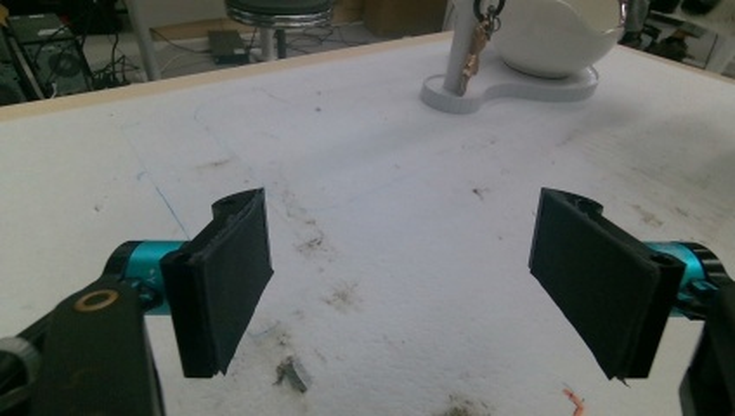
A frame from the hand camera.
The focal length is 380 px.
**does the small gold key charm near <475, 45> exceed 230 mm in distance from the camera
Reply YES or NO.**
YES

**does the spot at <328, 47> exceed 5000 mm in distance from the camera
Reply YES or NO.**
NO

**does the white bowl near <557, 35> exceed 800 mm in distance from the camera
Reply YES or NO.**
NO

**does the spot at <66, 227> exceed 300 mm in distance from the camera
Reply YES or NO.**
NO

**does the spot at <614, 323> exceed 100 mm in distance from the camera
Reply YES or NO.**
NO

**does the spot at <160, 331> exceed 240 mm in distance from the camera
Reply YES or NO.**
NO

